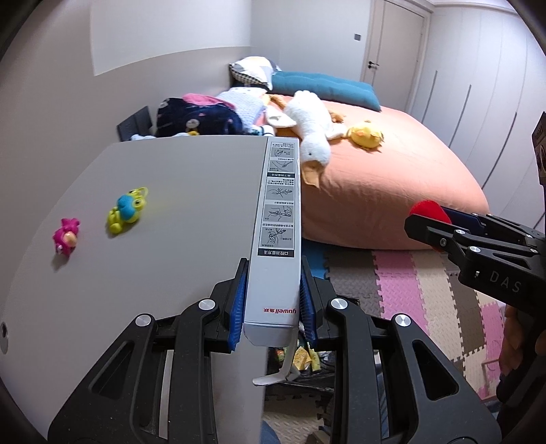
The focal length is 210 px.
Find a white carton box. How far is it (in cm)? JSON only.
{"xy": [272, 306], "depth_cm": 9.0}
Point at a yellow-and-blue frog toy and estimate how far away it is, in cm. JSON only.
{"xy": [129, 205], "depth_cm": 24.2}
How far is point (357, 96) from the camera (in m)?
1.632
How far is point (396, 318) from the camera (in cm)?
6.3
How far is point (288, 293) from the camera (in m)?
0.094
